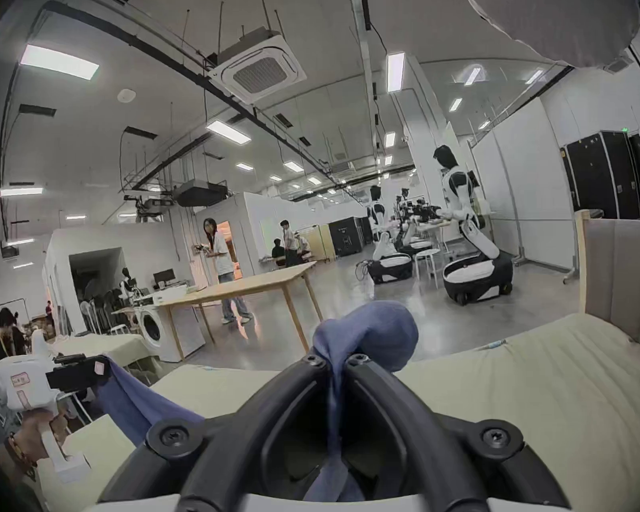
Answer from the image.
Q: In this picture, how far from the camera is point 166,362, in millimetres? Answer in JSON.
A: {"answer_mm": 2217}
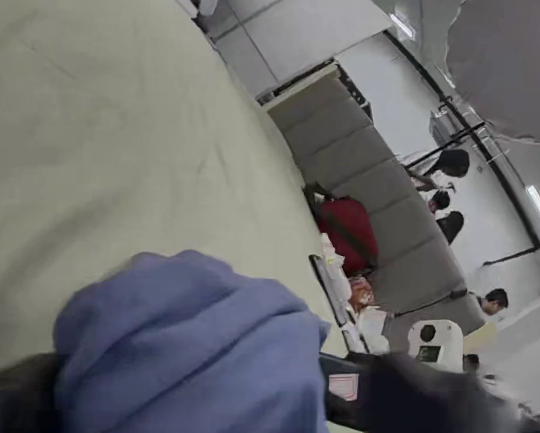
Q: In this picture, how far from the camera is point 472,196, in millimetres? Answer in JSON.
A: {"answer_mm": 6355}
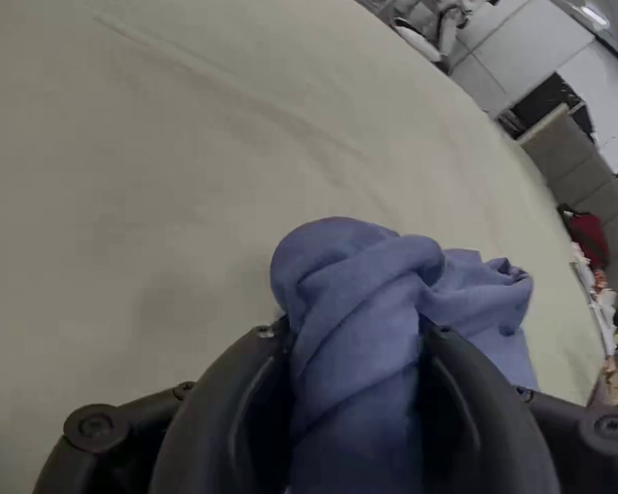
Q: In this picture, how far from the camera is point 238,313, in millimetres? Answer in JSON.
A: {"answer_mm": 131}
